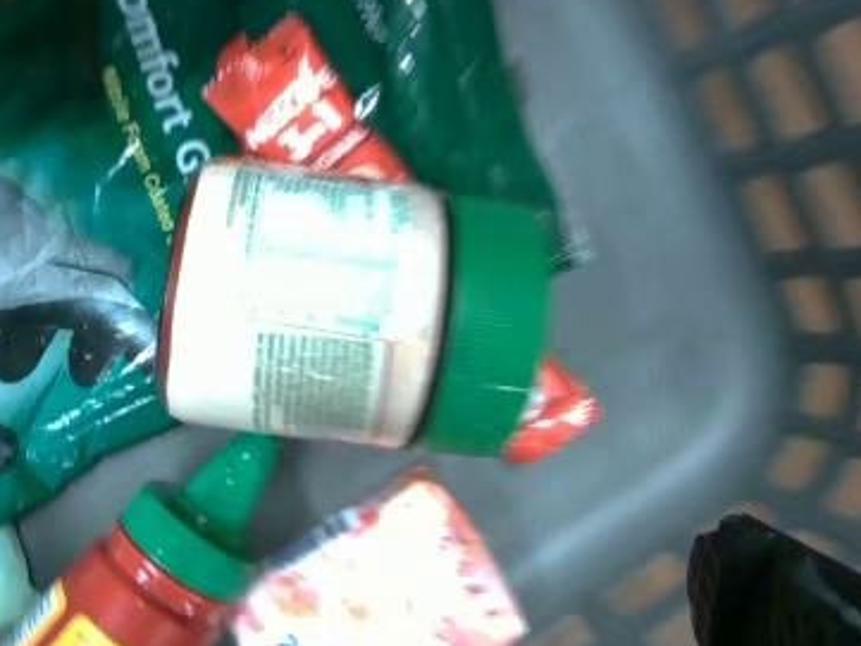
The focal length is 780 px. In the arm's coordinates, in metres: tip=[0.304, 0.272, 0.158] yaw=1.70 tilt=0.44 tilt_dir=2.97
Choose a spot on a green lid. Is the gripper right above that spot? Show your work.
Green lid: pixel (184, 528)
Going straight down, the gripper lands at: (288, 417)
Error right in the image ≈ -0.025 m
Error up in the image ≈ -0.035 m
Image right, in the arm's axes = (cos(yaw), sin(yaw)) = (cos(1.70), sin(1.70)) = (-0.129, 0.992)
Image up, in the arm's axes = (-sin(yaw), cos(yaw)) = (-0.992, -0.129)
Move = error right × image right + error up × image up = -0.025 × (-0.129, 0.992) + (-0.035) × (-0.992, -0.129) = (0.038, -0.020) m
Target = tip + move = (0.304, 0.272) + (0.038, -0.020) = (0.342, 0.252) m
Length of the move = √(0.038² + (-0.020)²) = 0.043 m
Lined up (within 0.02 m)? 0.043 ≥ 0.02, so no
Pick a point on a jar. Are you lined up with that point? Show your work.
Jar: pixel (354, 315)
Going straight down, the gripper lands at: (288, 417)
Error right in the image ≈ 0.013 m
Error up in the image ≈ 0.024 m
Image right, in the arm's axes = (cos(yaw), sin(yaw)) = (cos(1.70), sin(1.70)) = (-0.129, 0.992)
Image up, in the arm's axes = (-sin(yaw), cos(yaw)) = (-0.992, -0.129)
Move = error right × image right + error up × image up = 0.013 × (-0.129, 0.992) + 0.024 × (-0.992, -0.129) = (-0.025, 0.010) m
Target = tip + move = (0.304, 0.272) + (-0.025, 0.010) = (0.279, 0.282) m
Length of the move = √((-0.025)² + 0.010²) = 0.027 m
Lined up (within 0.02 m)? 0.027 ≥ 0.02, so no
